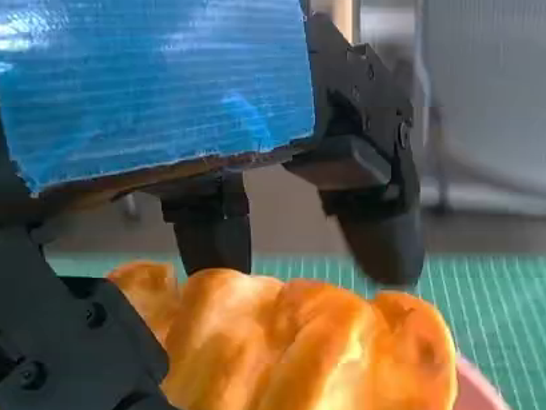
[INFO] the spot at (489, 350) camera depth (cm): 32.4
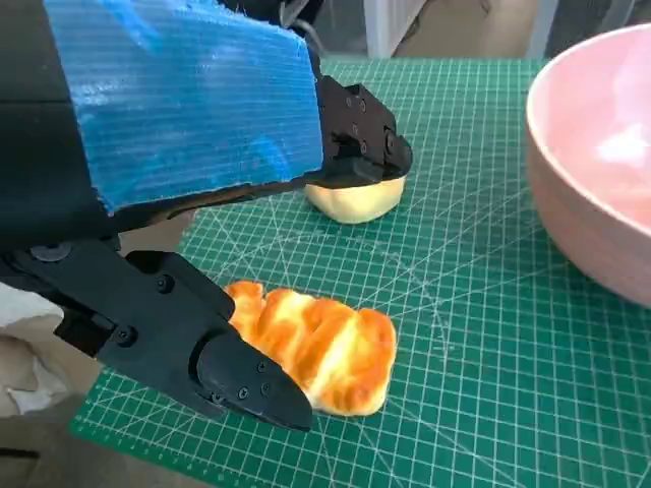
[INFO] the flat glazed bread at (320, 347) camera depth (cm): 19.5
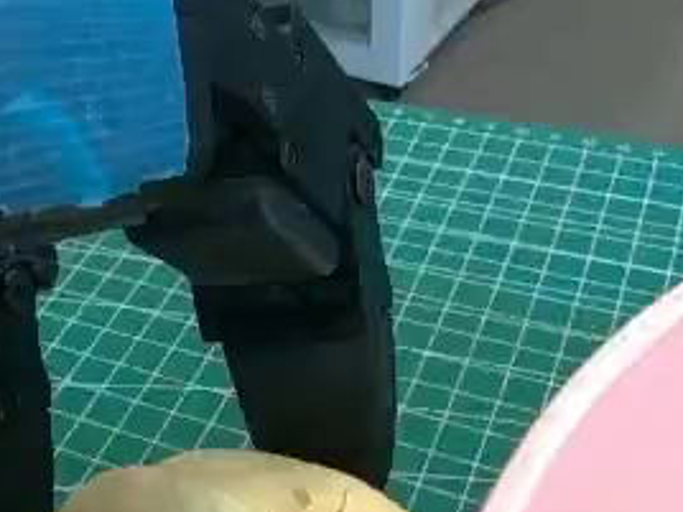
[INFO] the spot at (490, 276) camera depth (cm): 26.3
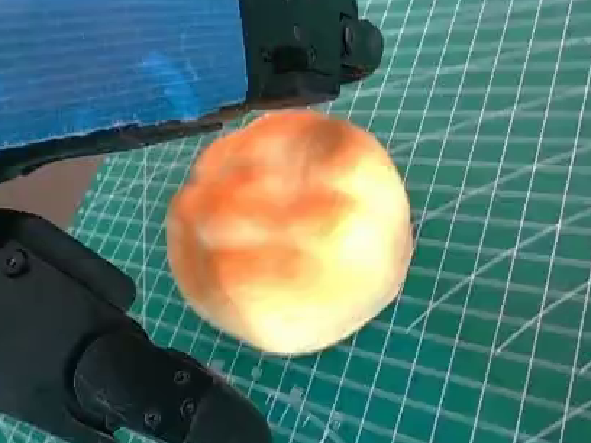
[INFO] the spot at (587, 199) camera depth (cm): 16.7
